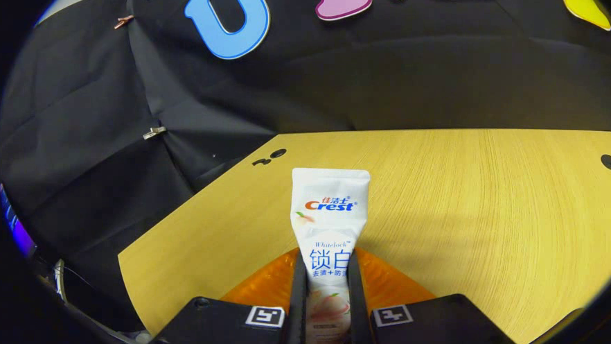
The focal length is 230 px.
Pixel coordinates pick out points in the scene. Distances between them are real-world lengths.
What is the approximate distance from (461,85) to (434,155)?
170 millimetres

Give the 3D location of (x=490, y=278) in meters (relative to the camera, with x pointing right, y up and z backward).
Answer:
(0.189, -0.137, -0.147)

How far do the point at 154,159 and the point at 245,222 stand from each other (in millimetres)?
711

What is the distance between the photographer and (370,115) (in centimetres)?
51.9

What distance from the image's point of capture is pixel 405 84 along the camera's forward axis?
0.397 m

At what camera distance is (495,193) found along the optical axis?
23.3 centimetres

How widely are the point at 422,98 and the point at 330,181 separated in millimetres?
397

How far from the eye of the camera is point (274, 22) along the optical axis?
0.401m

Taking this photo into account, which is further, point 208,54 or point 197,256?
point 208,54

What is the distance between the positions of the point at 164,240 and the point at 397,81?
700 millimetres

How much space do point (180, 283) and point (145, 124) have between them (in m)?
0.801

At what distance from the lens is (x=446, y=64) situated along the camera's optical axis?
0.310m

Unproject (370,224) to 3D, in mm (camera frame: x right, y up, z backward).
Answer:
(92, -87, -305)

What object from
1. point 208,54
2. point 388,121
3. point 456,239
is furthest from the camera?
point 208,54

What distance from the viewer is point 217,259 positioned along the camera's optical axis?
0.353m

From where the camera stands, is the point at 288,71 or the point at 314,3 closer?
the point at 314,3

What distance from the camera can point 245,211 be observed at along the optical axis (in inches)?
18.09

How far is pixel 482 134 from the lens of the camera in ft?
1.149

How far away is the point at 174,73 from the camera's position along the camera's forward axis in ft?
2.275

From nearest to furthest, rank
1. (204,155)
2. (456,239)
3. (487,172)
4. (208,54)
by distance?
(456,239), (487,172), (208,54), (204,155)

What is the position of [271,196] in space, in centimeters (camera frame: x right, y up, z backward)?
(-7.3, -6.1, -47.4)

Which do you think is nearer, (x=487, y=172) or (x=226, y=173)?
(x=487, y=172)

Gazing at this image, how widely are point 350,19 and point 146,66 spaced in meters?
0.878
